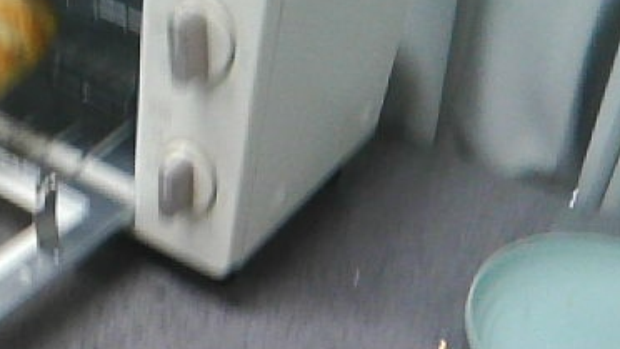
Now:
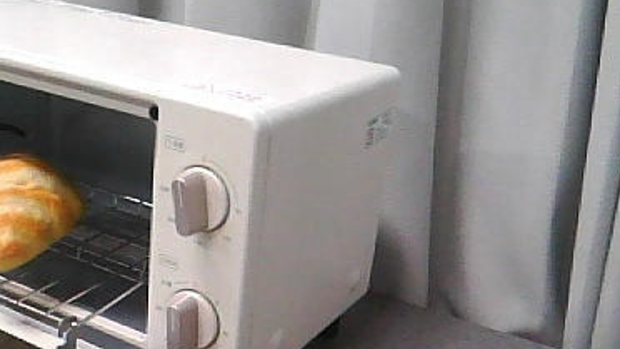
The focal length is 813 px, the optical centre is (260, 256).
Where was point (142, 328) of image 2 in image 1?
[129, 178]
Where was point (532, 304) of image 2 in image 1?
[550, 140]
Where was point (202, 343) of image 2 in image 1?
[197, 203]
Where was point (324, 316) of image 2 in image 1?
[328, 164]
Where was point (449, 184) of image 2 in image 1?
[477, 1]
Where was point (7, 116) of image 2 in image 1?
out of view
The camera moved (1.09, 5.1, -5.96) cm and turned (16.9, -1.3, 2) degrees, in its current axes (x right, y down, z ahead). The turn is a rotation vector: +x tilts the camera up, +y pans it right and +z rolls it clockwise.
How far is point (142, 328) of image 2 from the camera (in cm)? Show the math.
In image 1: (129, 178)
Lens distortion: small
Corrected for the turn = (129, 178) rotated by (-16.9, 1.3, -2) degrees = (148, 424)
Parallax in y = 424 - 328 = 96 px
Pixels from centre = 424 - 256 = 168 px
Depth = (focal length · move down - pixels from centre · move ahead) / parallax = (813 · 5.1 - 168 · (-5.96)) / 96 = (4146.3 - (-1001.28)) / 96 = 5147.58 / 96 = 53.6 cm
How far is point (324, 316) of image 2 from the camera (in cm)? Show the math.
In image 1: (328, 164)
Lens distortion: small
Corrected for the turn = (328, 164) rotated by (-16.9, 1.3, -2) degrees = (348, 403)
Parallax in y = 403 - 316 = 87 px
Pixels from centre = 403 - 256 = 147 px
Depth = (focal length · move down - pixels from centre · move ahead) / parallax = (813 · 5.1 - 147 · (-5.96)) / 87 = (4146.3 - (-876.12)) / 87 = 5022.42 / 87 = 57.7 cm
